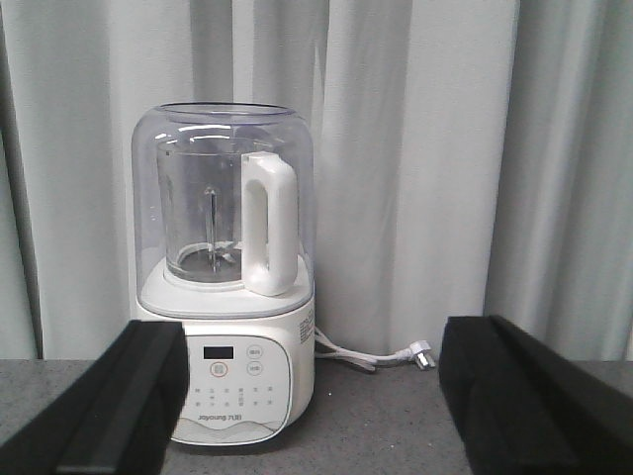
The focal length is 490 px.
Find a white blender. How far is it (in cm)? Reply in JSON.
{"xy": [244, 153], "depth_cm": 50.5}
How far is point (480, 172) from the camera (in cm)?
65.6
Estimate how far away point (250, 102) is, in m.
0.623
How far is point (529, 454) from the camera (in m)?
0.068
